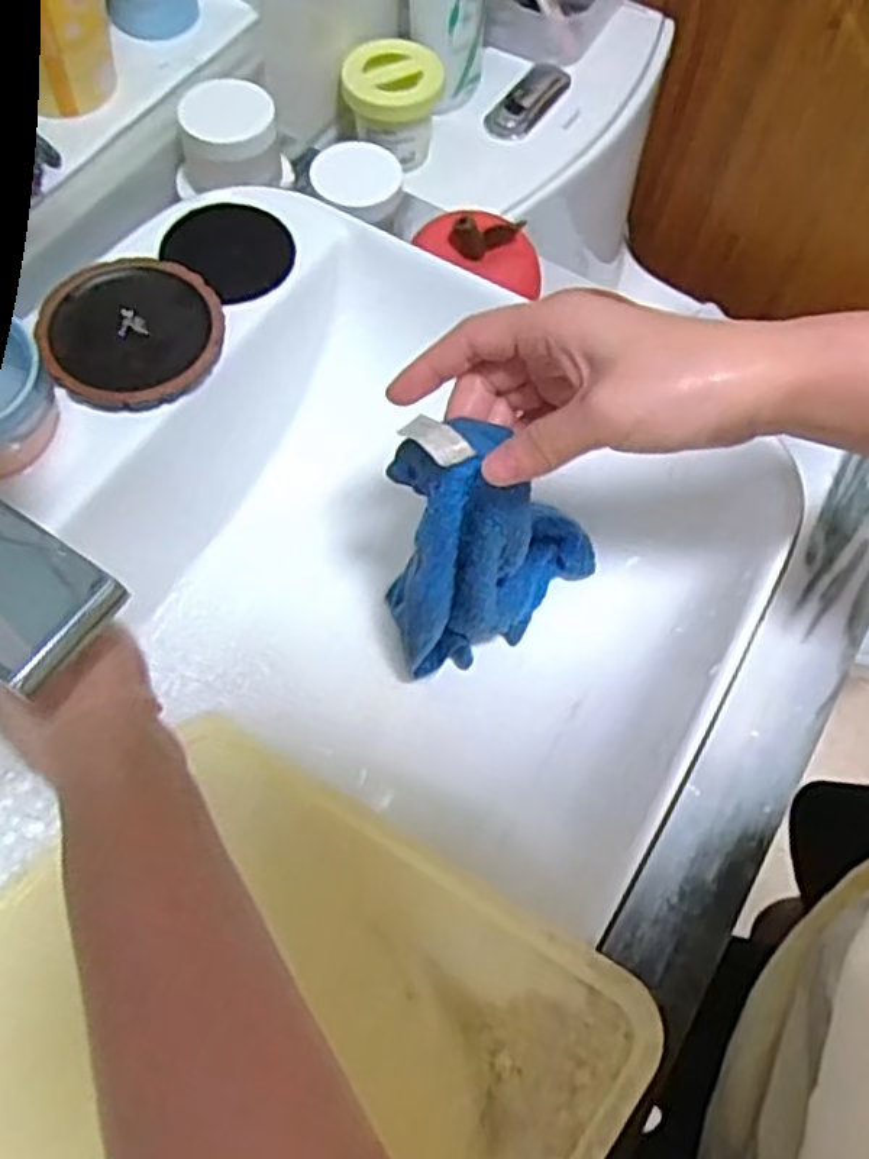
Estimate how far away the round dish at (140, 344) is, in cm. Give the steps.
Opposite edges: (33, 335), (225, 335)
Actual size ≈ 9.8 cm
Apparent size = 225 - 33 = 192 px
Focal length ≈ 930 px
Distance from the camera = focal length * actual size / apparent size = 930 * 9.8 / 192 = 47.5 cm
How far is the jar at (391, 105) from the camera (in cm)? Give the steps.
Opposite edges: (405, 39), (405, 172)
Actual size ≈ 10.9 cm
Apparent size = 172 - 39 = 133 px
Distance from the camera = focal length * actual size / apparent size = 930 * 10.9 / 133 = 76.2 cm
